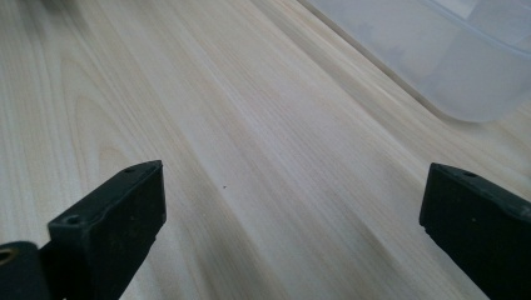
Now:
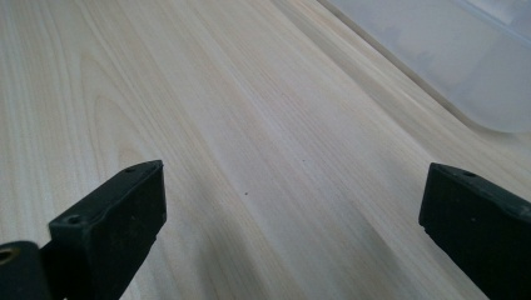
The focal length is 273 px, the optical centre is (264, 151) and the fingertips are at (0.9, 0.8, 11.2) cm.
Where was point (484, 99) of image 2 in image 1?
[450, 90]
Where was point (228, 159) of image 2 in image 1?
[207, 154]
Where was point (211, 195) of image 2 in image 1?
[191, 191]
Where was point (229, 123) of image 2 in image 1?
[208, 120]
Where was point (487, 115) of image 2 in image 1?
[455, 106]
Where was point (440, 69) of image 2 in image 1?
[410, 63]
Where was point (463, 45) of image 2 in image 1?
[429, 39]
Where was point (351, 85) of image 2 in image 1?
[327, 80]
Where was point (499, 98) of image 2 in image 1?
[463, 89]
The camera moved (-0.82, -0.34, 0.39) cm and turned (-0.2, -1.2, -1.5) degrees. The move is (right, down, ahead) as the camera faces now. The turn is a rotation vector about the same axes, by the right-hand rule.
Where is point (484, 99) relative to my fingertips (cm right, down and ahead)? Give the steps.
Match in image 1: (450, 90)
Lens distortion: small
With the camera's turn undone = (450, 90) rotated by (0.2, 1.2, 1.5) degrees = (460, 93)
Parallax in x = 460 - 484 = -24 px
Pixels from centre = 460 - 264 = 196 px
Depth = (focal length * move right - pixels from centre * move ahead) / parallax = (273 * (-0.82) - 196 * 0.39) / (-24) = (-223.86 - 76.44) / (-24) = -300.3 / (-24) = 12.5 cm
Right of the camera = (x - centre x) * depth / focal length = (484 - 264) * 12.5 / 273 = 10.1 cm
Down from the camera = (y - centre y) * depth / focal length = (99 - 151) * 12.5 / 273 = -2.4 cm
From the fingertips = (right, down, depth) - fingertips = (10.1, -2.4, 12.5) - (0.9, 0.8, 11.2) = (9.2, -3.2, 1.3) cm
Between the fingers? no
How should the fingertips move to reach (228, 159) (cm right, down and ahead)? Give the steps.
Match in image 1: (207, 154)
Lens distortion: small
With the camera's turn undone = (207, 154) rotated by (0.2, 1.2, 1.5) degrees = (213, 152)
Parallax in x = 213 - 228 = -15 px
Pixels from centre = 213 - 264 = -51 px
Depth = (focal length * move right - pixels from centre * move ahead) / parallax = (273 * (-0.82) - (-51) * 0.39) / (-15) = (-223.86 - (-19.89)) / (-15) = -203.97 / (-15) = 13.6 cm
Right of the camera = (x - centre x) * depth / focal length = (228 - 264) * 13.6 / 273 = -1.8 cm
Down from the camera = (y - centre y) * depth / focal length = (159 - 151) * 13.6 / 273 = 0.4 cm
From the fingertips = (right, down, depth) - fingertips = (-1.8, 0.4, 13.6) - (0.9, 0.8, 11.2) = (-2.7, -0.4, 2.4) cm
Between the fingers? no
